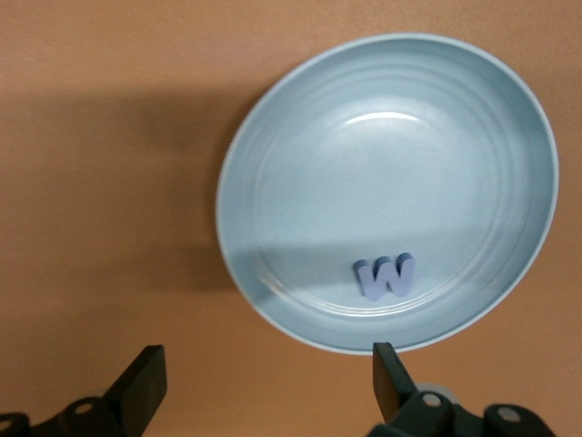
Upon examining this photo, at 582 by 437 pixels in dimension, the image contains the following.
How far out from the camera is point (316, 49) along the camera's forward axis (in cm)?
19.0

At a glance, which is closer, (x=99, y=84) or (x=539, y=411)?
(x=99, y=84)

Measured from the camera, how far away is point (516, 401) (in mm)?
295

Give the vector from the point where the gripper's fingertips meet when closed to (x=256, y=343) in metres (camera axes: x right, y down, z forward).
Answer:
(-0.016, 0.033, 0.099)

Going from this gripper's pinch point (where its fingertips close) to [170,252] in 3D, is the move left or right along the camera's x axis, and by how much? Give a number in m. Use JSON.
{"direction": "left", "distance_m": 0.070}

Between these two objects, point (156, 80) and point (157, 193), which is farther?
point (157, 193)

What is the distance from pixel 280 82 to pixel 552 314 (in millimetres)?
260

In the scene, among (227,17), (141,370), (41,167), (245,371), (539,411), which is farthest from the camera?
(539,411)

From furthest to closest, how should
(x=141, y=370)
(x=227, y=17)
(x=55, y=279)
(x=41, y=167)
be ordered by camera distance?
(x=55, y=279), (x=41, y=167), (x=227, y=17), (x=141, y=370)

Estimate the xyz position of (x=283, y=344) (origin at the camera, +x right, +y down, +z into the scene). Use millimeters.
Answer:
(-7, 93, 264)

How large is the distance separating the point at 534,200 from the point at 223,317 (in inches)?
8.48

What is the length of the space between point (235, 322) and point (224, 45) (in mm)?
182

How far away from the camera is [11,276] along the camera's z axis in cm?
23.4

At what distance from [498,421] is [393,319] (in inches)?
6.20

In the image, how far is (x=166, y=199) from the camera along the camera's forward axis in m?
0.219

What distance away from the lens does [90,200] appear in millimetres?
217

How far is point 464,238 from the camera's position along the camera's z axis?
231 millimetres

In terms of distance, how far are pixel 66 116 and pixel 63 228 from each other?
71 millimetres

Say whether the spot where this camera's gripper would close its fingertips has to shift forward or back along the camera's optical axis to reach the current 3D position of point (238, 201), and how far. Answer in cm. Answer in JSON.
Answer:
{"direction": "forward", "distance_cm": 4.1}

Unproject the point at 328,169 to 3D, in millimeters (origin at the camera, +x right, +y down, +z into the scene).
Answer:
(22, -30, 213)

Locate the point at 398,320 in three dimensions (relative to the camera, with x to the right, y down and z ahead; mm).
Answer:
(75, 71, 248)

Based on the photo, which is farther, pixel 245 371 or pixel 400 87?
pixel 245 371

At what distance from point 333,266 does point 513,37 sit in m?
0.167

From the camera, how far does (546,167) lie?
195 millimetres

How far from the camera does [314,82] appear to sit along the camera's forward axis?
0.185m

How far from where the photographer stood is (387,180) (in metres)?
0.216

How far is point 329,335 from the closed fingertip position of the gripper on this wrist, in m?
0.087
